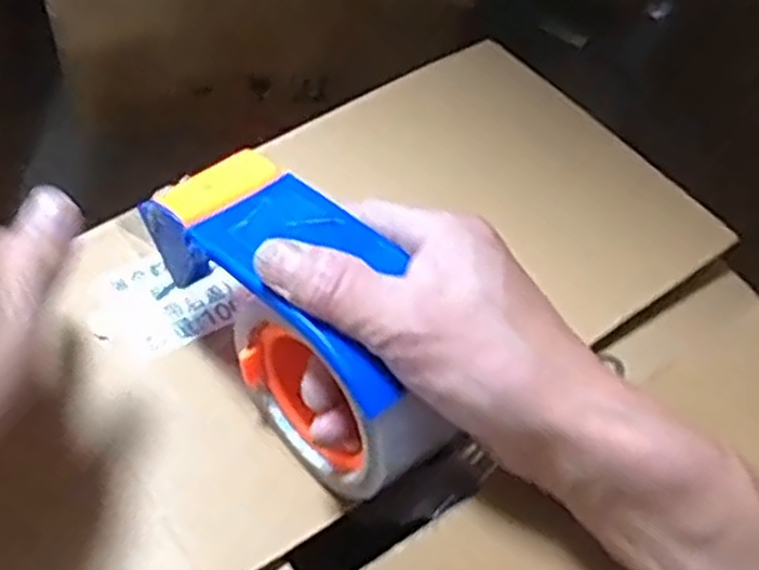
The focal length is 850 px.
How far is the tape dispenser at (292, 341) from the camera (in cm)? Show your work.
Edge pixels: (221, 160), (422, 463)
Actual size: about 15.8 cm
Size in the image = sqrt((422 - 221)^2 + (463 - 160)^2) = 364 px
Depth = focal length * actual size / size in the image = 850 * 15.8 / 364 = 36.9 cm
